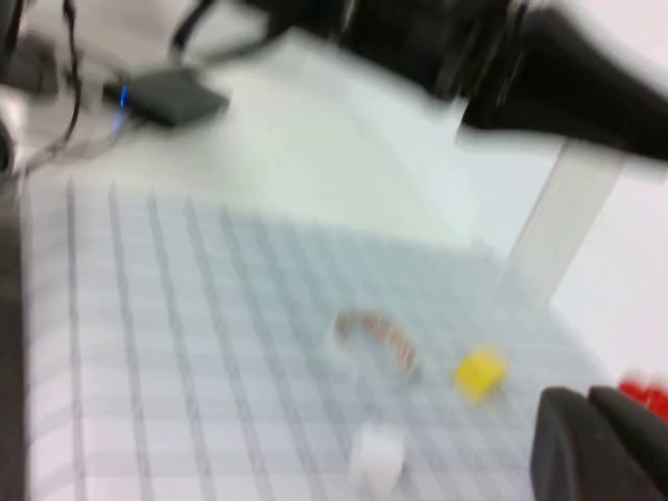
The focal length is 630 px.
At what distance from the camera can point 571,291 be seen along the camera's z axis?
0.779 m

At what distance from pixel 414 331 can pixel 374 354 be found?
0.226 feet

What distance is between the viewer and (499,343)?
0.652 metres

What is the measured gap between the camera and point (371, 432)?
48.5cm

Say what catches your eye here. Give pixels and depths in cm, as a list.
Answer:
- held tube (558,223): 81.5 cm

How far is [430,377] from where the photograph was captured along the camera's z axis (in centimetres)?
56.6

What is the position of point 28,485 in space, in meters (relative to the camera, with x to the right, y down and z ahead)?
(-0.167, 0.128, 0.357)

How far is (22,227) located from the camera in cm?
51.7

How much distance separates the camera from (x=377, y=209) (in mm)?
787

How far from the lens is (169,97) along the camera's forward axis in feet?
2.562

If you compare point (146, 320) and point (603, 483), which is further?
point (146, 320)

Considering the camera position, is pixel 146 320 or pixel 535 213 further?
pixel 535 213

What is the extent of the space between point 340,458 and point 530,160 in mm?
565

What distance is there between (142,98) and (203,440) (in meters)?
0.473

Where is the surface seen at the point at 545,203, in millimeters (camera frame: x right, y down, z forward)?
(288, -72, 834)

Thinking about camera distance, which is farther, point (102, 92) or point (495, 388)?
point (102, 92)

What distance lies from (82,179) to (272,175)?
22.4 cm

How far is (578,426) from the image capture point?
9.6cm
